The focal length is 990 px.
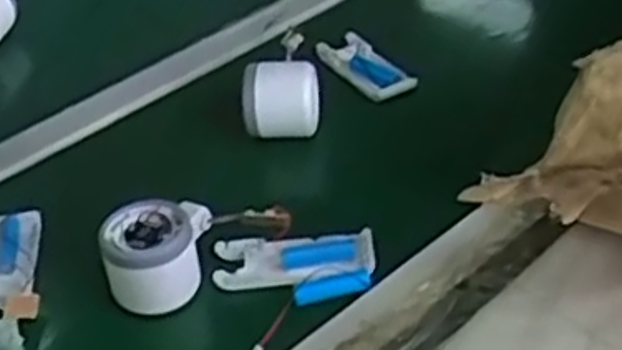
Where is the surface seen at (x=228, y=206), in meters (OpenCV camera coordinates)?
(-0.069, 0.026, 0.822)

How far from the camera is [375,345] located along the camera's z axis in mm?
590

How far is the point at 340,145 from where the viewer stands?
766 mm

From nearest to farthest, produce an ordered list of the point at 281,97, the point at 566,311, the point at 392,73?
the point at 566,311
the point at 281,97
the point at 392,73

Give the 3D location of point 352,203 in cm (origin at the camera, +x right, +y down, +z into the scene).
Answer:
(3.3, 2.3, 79.8)

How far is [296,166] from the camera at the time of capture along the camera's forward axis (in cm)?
78.3

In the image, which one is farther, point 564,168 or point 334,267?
point 334,267

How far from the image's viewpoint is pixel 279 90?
0.733 metres

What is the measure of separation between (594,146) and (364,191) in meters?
0.254

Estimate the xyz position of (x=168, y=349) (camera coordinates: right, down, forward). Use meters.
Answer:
(-0.094, 0.114, 0.647)

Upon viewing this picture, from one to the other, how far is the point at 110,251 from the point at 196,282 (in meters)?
0.062

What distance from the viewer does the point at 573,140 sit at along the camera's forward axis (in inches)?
22.55

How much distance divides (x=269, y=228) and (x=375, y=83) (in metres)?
0.207

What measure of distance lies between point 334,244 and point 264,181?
0.523ft

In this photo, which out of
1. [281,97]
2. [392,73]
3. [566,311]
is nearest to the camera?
[566,311]

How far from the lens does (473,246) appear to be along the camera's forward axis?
0.648 meters

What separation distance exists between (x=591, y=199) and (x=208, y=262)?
0.246m

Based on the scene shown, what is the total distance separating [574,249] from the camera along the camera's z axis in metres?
0.617

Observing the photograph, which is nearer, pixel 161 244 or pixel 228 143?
pixel 161 244

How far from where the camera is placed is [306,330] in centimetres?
61.1

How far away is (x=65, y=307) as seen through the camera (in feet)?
2.846

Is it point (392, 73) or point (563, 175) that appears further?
point (392, 73)

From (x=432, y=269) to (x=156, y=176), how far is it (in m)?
0.286
